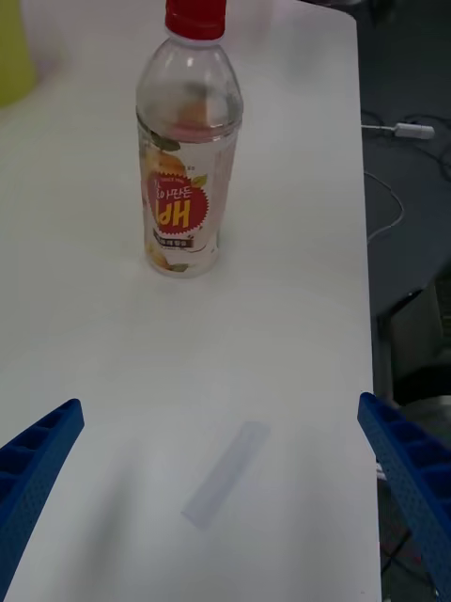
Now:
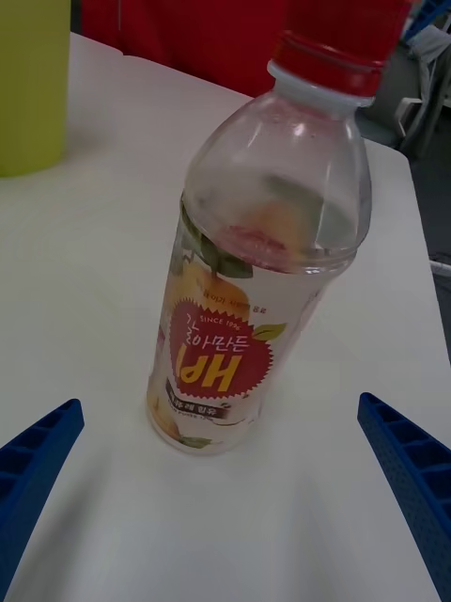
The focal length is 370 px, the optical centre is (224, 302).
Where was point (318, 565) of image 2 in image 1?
[261, 323]
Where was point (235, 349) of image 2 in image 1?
[185, 196]
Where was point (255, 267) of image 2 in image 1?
[180, 143]
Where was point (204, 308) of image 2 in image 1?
[161, 173]
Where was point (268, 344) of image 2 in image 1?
[202, 189]
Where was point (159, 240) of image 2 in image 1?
[131, 143]
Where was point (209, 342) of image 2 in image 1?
[170, 194]
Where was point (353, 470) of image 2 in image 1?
[285, 276]
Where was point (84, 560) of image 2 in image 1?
[127, 333]
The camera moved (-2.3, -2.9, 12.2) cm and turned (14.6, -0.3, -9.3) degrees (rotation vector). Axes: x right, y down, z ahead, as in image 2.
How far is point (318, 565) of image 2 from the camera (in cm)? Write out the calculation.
Same point in image 1: (261, 323)
Lens distortion: small
Corrected for the turn = (261, 323) rotated by (-14.6, 0.3, 9.3) degrees = (253, 427)
Parallax in y = 427 − 565 = -138 px
Pixels from centre = 427 − 302 = 125 px
Depth = (focal length × move down − pixels from centre × move ahead) / parallax = (370 × (-2.9) − 125 × 12.2) / (-138) = (-1073 − 1525) / (-138) = -2598 / (-138) = 18.8 cm
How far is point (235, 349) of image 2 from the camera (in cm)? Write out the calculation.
Same point in image 1: (185, 196)
Lens distortion: small
Corrected for the turn = (185, 196) rotated by (-14.6, 0.3, 9.3) degrees = (198, 288)
Parallax in y = 288 − 349 = -61 px
Pixels from centre = 288 − 302 = -14 px
Depth = (focal length × move down − pixels from centre × move ahead) / parallax = (370 × (-2.9) − (-14) × 12.2) / (-61) = (-1073 − (-170.8)) / (-61) = -902.2 / (-61) = 14.8 cm
